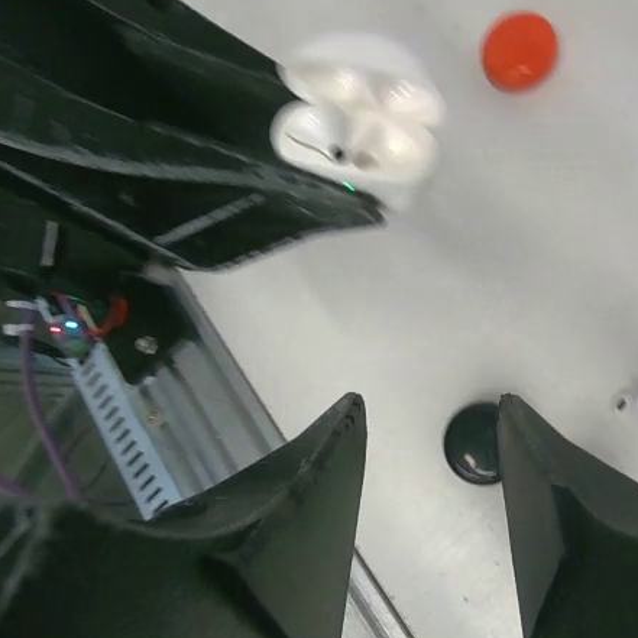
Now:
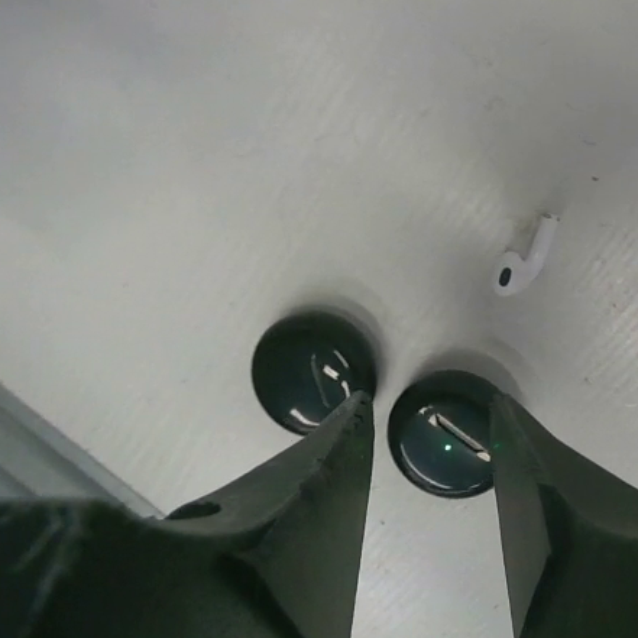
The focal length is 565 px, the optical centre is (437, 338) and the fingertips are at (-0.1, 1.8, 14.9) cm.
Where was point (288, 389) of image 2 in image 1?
[467, 445]
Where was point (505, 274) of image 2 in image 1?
[621, 403]
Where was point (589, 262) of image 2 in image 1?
out of view
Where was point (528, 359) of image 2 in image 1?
[624, 462]
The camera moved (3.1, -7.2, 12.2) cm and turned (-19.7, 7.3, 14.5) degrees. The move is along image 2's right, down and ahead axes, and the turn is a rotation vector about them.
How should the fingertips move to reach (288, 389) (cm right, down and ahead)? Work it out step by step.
Match in image 1: (467, 445)
Lens distortion: small
With the camera's turn undone = (467, 445) rotated by (19.7, -7.3, -14.5) degrees = (396, 249)
Disparity in y = 249 - 389 = -140 px
Pixels from centre = 249 - 338 = -89 px
Depth = (focal length * move down - pixels from centre * move ahead) / disparity = (565 * (-7.2) - (-89) * 12.2) / (-140) = (-4068 - (-1085.8)) / (-140) = -2982.2 / (-140) = 21.3 cm
Right of the camera = (x - centre x) * depth / focal length = (288 - 437) * 21.3 / 565 = -5.6 cm
Down from the camera = (y - centre y) * depth / focal length = (389 - 338) * 21.3 / 565 = 1.9 cm
Offset = (right, down, depth) - fingertips = (-5.6, 1.9, 21.3) - (-0.1, 1.8, 14.9) = (-5.5, 0.1, 6.4) cm
Between the fingers? no
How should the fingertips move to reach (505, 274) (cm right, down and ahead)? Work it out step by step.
Match in image 1: (621, 403)
Lens distortion: small
With the camera's turn undone = (621, 403) rotated by (19.7, -7.3, -14.5) degrees = (534, 169)
Disparity in y = 169 - 274 = -105 px
Pixels from centre = 169 - 338 = -169 px
Depth = (focal length * move down - pixels from centre * move ahead) / disparity = (565 * (-7.2) - (-169) * 12.2) / (-105) = (-4068 - (-2061.8)) / (-105) = -2006.2 / (-105) = 19.1 cm
Right of the camera = (x - centre x) * depth / focal length = (505 - 437) * 19.1 / 565 = 2.3 cm
Down from the camera = (y - centre y) * depth / focal length = (274 - 338) * 19.1 / 565 = -2.2 cm
Offset = (right, down, depth) - fingertips = (2.3, -2.2, 19.1) - (-0.1, 1.8, 14.9) = (2.4, -4.0, 4.2) cm
Between the fingers? no
